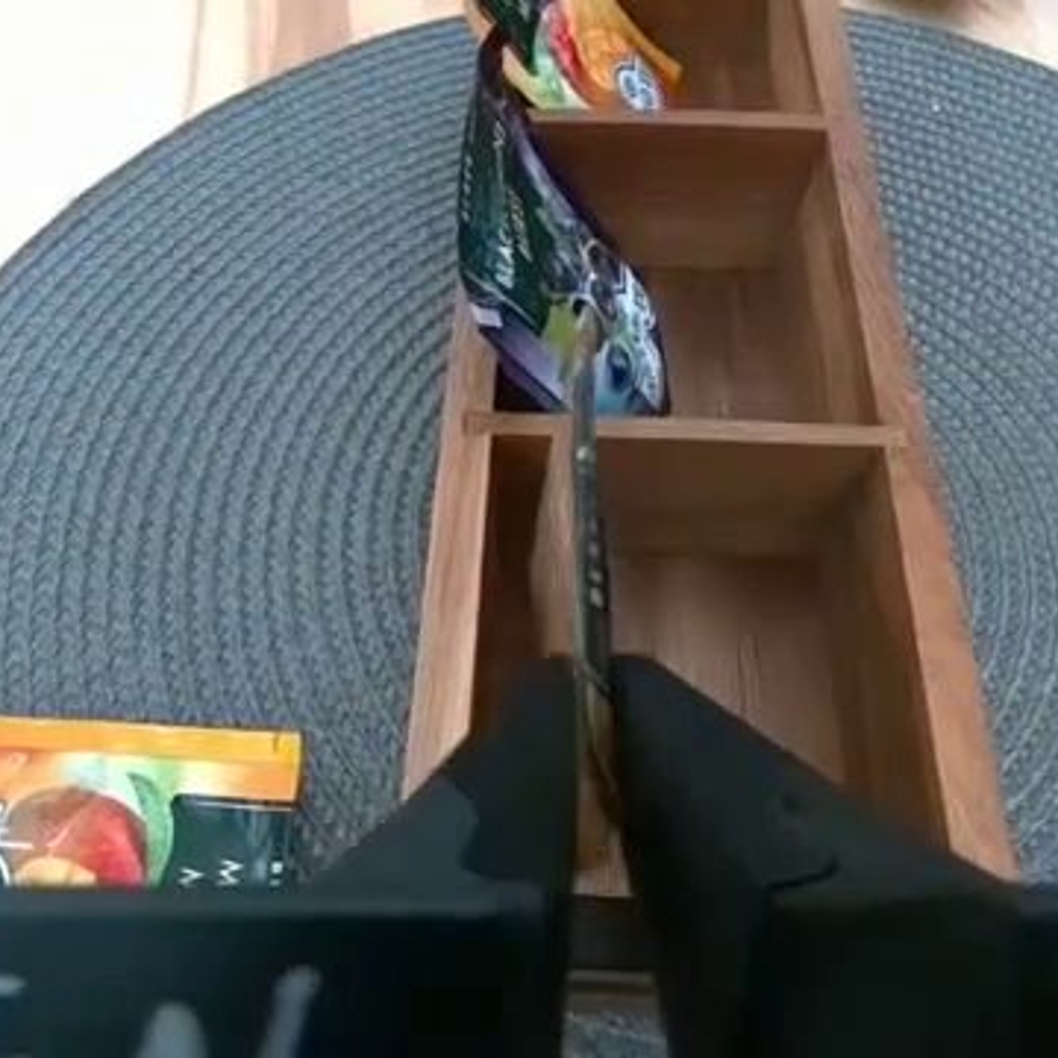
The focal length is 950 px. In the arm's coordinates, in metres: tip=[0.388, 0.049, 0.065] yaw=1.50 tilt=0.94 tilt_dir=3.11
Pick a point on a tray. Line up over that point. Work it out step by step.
Tray: pixel (786, 586)
Going straight down, the gripper lands at: (589, 863)
Gap right in the picture ≈ 0.041 m
Gap up in the picture ≈ 0.052 m
Picture right, in the arm's axes = (cos(yaw), sin(yaw)) = (cos(1.50), sin(1.50)) = (0.071, 0.997)
Picture up, in the arm's axes = (-sin(yaw), cos(yaw)) = (-0.997, 0.071)
Move = gap right × picture right + gap up × picture up = 0.041 × (0.071, 0.997) + 0.052 × (-0.997, 0.071) = (-0.049, 0.045) m
Goal = tip + move = (0.388, 0.049) + (-0.049, 0.045) = (0.339, 0.094) m
Distance to move = √((-0.049)² + 0.045²) = 0.067 m
Already lined up (within 0.02 m)? 0.067 ≥ 0.02, so no
